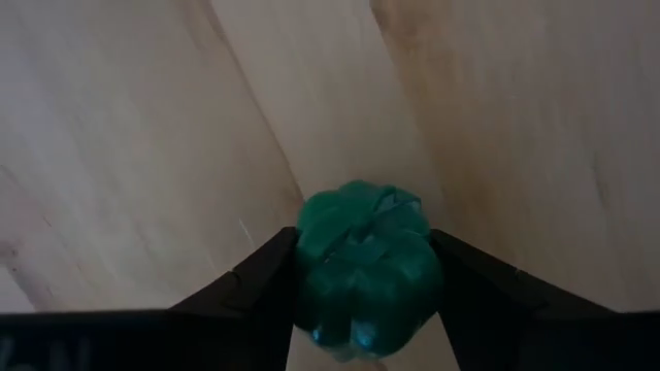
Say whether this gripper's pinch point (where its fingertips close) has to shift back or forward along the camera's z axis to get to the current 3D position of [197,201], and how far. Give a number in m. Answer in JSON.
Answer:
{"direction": "forward", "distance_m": 0.022}

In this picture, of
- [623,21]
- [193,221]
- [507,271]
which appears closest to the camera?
[507,271]

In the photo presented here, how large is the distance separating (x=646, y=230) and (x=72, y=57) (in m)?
0.216

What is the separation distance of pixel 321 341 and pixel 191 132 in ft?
0.287

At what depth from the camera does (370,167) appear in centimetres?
12.1

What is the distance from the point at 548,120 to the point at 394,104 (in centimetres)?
5.1

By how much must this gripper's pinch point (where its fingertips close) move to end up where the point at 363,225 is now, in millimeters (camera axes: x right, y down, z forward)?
(-2, -9, -21)

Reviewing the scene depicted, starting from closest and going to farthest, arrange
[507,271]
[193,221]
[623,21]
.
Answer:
1. [507,271]
2. [623,21]
3. [193,221]

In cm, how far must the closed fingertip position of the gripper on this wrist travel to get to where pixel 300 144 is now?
4.3

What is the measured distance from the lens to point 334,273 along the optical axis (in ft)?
0.275

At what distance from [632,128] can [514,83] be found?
42 mm

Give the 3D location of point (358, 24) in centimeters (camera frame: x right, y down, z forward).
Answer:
(0.9, -5.4, 10.9)

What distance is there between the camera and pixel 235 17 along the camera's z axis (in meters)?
0.112

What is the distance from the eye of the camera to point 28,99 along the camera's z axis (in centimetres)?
12.8

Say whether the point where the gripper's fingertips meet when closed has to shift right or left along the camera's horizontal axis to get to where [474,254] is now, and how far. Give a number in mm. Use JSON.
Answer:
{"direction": "right", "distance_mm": 26}

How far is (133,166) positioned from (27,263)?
7.4cm

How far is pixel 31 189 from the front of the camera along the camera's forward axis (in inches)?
5.43

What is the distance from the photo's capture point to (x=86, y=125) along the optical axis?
0.128 meters

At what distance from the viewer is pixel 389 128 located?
116mm

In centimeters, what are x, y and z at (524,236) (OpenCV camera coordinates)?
(7.0, 1.8, 12.1)

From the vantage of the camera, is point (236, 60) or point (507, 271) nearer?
point (507, 271)

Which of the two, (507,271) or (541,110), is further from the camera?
(541,110)

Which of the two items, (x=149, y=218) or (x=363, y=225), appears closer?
(x=363, y=225)

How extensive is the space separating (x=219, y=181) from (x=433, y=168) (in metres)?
0.080

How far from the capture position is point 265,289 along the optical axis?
0.222 feet

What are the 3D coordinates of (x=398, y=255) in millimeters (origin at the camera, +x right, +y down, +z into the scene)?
(17, 17, 85)

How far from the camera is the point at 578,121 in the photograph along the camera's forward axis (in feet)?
0.359
